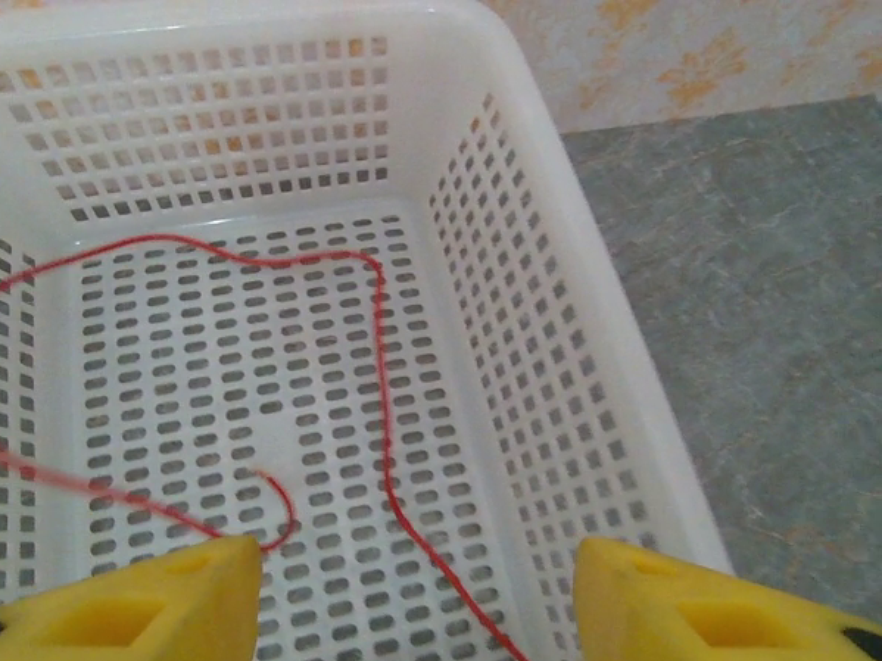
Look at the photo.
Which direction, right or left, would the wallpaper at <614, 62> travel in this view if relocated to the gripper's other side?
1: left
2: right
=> 1
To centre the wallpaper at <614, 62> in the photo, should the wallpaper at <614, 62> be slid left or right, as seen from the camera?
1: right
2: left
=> 2
